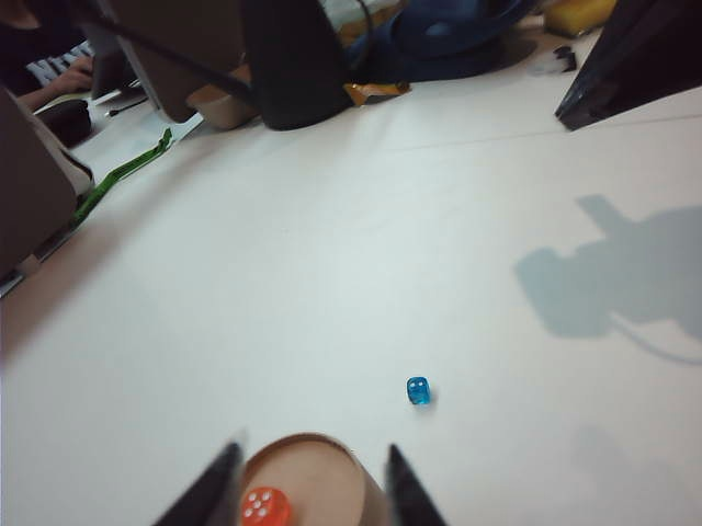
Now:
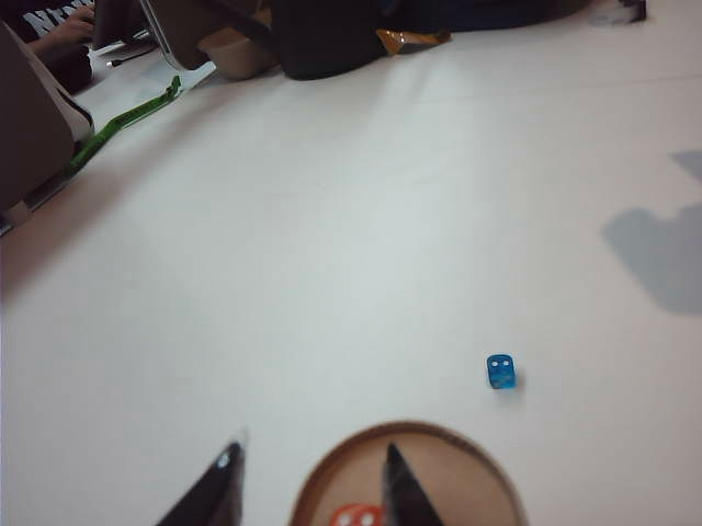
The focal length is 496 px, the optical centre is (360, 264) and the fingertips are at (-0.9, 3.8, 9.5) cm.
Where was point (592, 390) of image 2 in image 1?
[488, 404]
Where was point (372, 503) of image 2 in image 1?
[283, 497]
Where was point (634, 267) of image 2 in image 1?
[534, 300]
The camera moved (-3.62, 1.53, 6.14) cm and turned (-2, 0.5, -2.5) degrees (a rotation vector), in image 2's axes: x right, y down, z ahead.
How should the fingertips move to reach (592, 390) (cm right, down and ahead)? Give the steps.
In image 1: (488, 404)
Lens distortion: small
With the camera's turn undone = (488, 404) rotated by (2, -0.5, 2.5) degrees = (476, 390)
Parallax in x = 476 - 592 = -116 px
Pixels from centre = 476 - 360 = 116 px
Depth = (focal length * move right - pixels from centre * move ahead) / parallax = (496 * (-3.62) - 116 * 6.14) / (-116) = (-1795.52 - 712.24) / (-116) = -2507.76 / (-116) = 21.6 cm
Right of the camera = (x - centre x) * depth / focal length = (592 - 360) * 21.6 / 496 = 10.1 cm
Down from the camera = (y - centre y) * depth / focal length = (390 - 264) * 21.6 / 496 = 5.5 cm
From the fingertips = (right, down, depth) - fingertips = (10.1, 5.5, 21.6) - (-0.9, 3.8, 9.5) = (11.0, 1.7, 12.1) cm
Between the fingers? no
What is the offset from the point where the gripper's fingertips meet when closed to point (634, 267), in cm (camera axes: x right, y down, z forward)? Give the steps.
In image 1: (534, 300)
Lens distortion: small
With the camera's turn undone = (534, 300) rotated by (2, -0.5, 2.5) degrees = (527, 290)
Parallax in x = 527 - 634 = -107 px
Pixels from centre = 527 - 360 = 167 px
Depth = (focal length * move right - pixels from centre * move ahead) / parallax = (496 * (-3.62) - 167 * 6.14) / (-107) = (-1795.52 - 1025.38) / (-107) = -2820.9 / (-107) = 26.4 cm
Right of the camera = (x - centre x) * depth / focal length = (634 - 360) * 26.4 / 496 = 14.6 cm
Down from the camera = (y - centre y) * depth / focal length = (267 - 264) * 26.4 / 496 = 0.2 cm
From the fingertips = (right, down, depth) - fingertips = (14.6, 0.2, 26.4) - (-0.9, 3.8, 9.5) = (15.5, -3.6, 16.9) cm
Between the fingers? no
